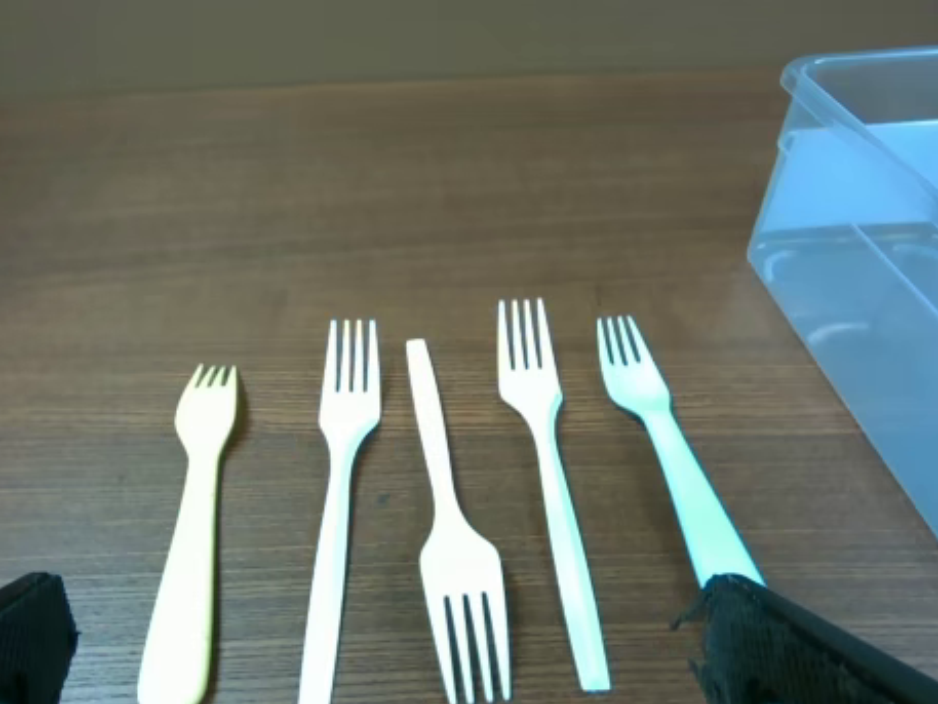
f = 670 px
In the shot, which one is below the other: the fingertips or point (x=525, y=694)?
Point (x=525, y=694) appears below the fingertips in the shot.
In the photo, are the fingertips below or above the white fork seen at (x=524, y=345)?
In the photo, the fingertips are below the white fork seen at (x=524, y=345).
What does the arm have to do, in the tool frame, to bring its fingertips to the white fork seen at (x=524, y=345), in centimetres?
It's 6.4 centimetres to the right, 5.8 centimetres down and 22.3 centimetres forward in the gripper's frame.
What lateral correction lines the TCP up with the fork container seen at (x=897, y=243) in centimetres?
Approximately 18.6 centimetres to the right.
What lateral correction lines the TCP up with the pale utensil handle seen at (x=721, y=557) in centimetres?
Approximately 11.7 centimetres to the right.
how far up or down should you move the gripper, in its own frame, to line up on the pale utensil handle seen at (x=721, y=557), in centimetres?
It's 8.9 centimetres down.
